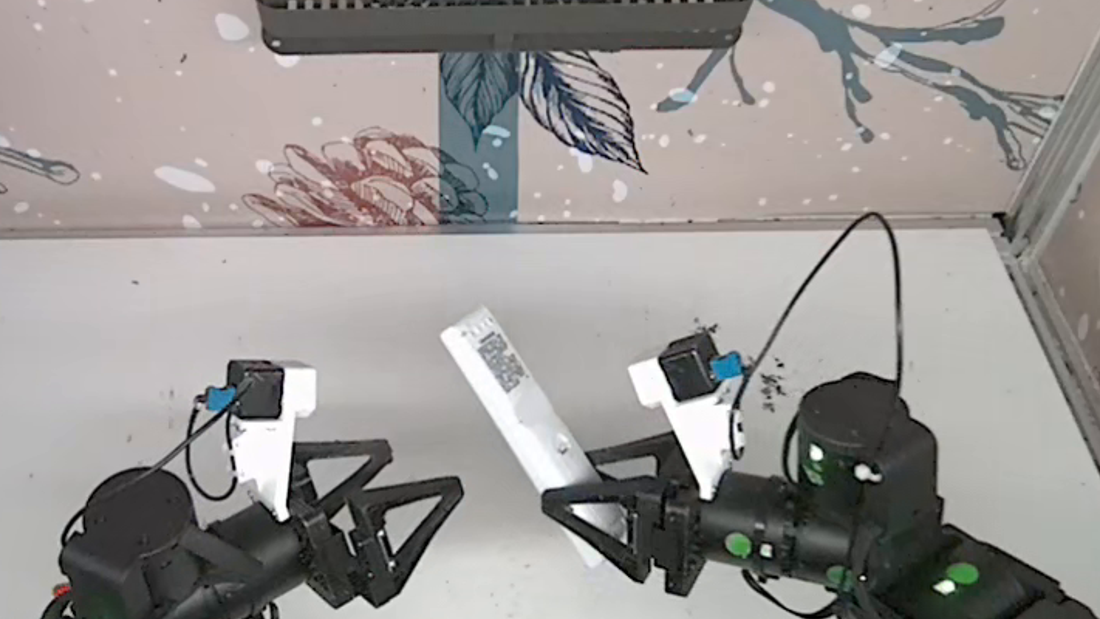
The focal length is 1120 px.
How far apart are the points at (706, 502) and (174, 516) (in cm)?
31.1
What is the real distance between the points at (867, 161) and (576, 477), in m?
0.692
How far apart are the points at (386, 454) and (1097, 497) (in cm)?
69.2
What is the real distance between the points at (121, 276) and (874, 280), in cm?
81.4
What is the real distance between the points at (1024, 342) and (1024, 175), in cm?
20.5
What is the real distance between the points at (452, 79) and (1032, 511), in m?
0.687
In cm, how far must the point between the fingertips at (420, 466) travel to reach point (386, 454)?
5.0
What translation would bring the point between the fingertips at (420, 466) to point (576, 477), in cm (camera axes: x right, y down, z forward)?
10.2, 0.7, 0.0
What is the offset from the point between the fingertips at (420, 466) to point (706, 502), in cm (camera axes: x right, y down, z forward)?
17.2, 1.4, -6.0
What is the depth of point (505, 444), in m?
0.727
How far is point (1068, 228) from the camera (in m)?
1.226
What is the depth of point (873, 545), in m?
0.599
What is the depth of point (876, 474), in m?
0.586
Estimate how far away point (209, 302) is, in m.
1.231
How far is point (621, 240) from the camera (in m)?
1.294
